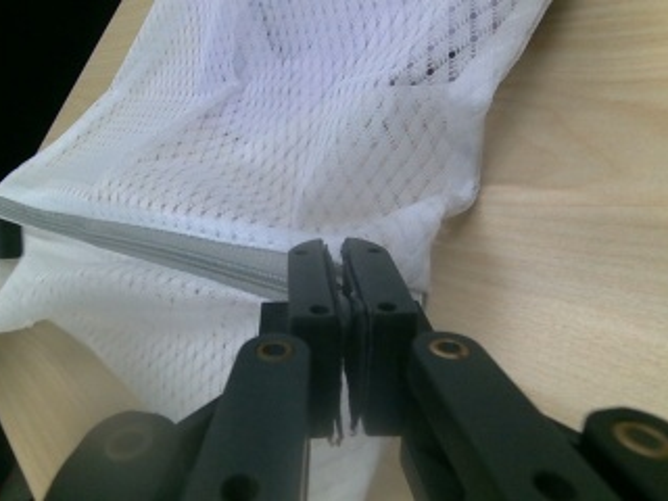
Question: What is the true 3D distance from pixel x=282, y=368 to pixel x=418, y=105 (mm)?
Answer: About 115 millimeters.

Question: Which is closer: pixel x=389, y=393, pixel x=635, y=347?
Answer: Pixel x=389, y=393.

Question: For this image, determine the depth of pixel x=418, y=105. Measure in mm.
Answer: About 152 millimeters.

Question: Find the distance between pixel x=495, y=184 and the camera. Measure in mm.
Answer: About 173 millimeters.

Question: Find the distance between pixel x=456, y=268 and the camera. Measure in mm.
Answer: About 170 millimeters.

